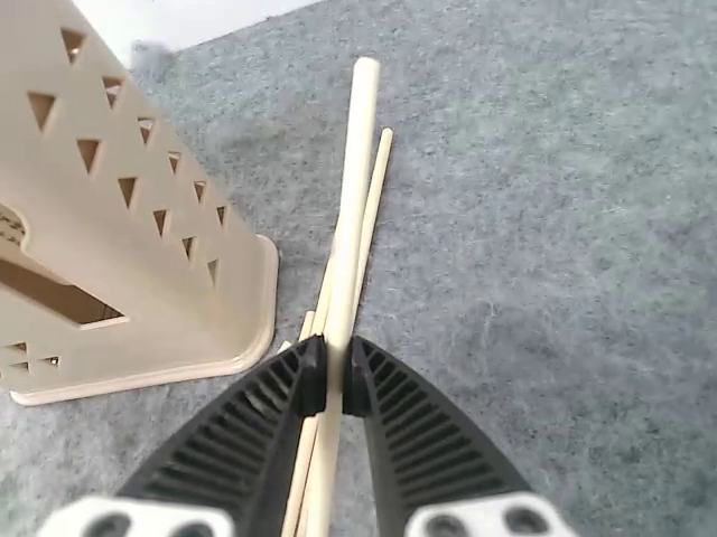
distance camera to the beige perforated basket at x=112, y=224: 15 centimeters.
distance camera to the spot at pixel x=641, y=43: 25 centimeters.
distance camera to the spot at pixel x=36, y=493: 22 centimeters.
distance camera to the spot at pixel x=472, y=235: 22 centimeters.
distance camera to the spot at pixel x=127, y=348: 20 centimeters.
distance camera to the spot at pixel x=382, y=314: 22 centimeters.
